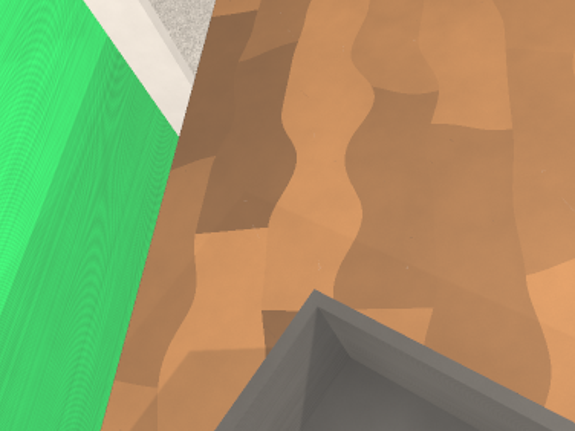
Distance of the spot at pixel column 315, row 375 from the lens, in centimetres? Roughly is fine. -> 32 centimetres
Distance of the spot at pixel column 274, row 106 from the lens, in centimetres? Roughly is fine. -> 48 centimetres
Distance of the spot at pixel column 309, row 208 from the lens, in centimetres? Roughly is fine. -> 41 centimetres
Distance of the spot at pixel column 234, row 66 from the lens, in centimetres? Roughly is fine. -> 52 centimetres
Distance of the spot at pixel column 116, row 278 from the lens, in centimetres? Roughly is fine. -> 99 centimetres
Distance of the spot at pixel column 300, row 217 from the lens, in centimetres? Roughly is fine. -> 41 centimetres
